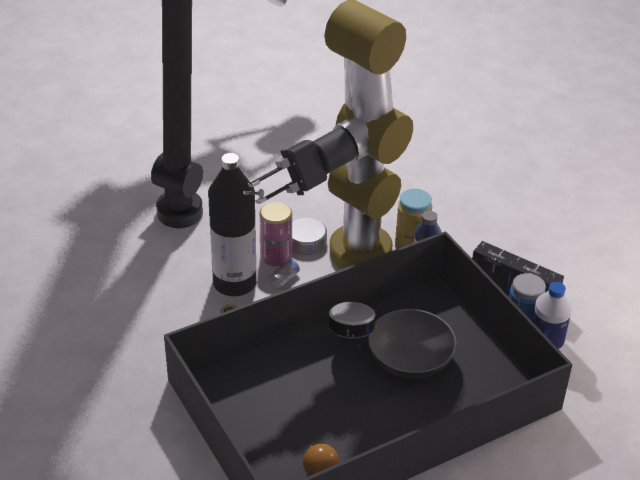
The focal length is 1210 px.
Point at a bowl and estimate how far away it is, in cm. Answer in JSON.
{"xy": [412, 343], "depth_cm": 229.1}
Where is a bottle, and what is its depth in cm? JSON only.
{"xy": [553, 314], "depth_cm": 221.5}
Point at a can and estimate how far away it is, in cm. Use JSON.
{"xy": [275, 233], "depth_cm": 239.1}
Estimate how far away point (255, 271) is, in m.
2.389
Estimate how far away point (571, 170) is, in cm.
271.3
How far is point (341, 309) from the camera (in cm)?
224.1
